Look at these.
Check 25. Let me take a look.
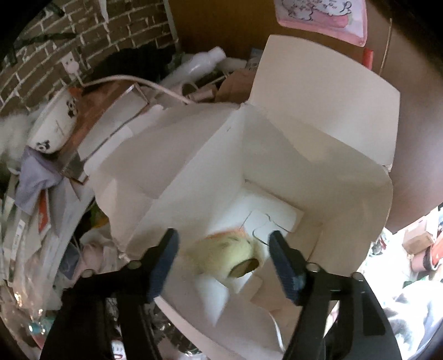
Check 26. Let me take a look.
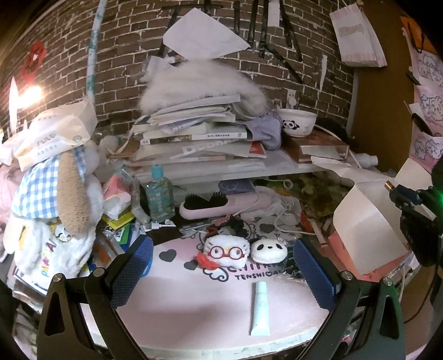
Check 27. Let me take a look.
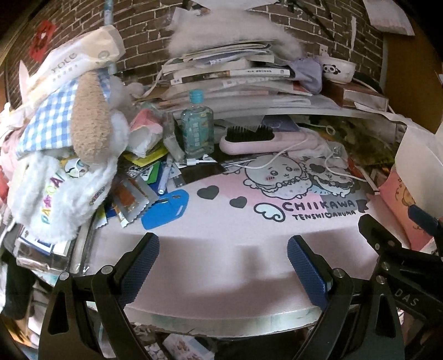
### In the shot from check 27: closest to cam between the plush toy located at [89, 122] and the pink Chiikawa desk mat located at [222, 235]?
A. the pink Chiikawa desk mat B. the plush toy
B

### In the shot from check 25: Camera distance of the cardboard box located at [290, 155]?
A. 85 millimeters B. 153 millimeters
B

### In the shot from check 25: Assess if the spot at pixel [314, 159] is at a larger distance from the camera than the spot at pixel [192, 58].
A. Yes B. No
B

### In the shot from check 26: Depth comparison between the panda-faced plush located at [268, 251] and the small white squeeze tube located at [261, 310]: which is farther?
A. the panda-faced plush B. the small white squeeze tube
A

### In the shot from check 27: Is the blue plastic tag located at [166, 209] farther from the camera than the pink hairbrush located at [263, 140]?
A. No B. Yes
A

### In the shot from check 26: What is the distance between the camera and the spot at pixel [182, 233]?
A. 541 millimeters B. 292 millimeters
B

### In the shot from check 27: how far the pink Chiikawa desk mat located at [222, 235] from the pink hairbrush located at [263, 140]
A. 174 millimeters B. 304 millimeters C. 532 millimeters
A

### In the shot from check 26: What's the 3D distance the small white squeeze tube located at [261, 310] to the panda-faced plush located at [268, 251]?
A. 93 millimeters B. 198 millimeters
A

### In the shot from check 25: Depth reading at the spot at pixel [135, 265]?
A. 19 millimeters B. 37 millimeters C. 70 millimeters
C

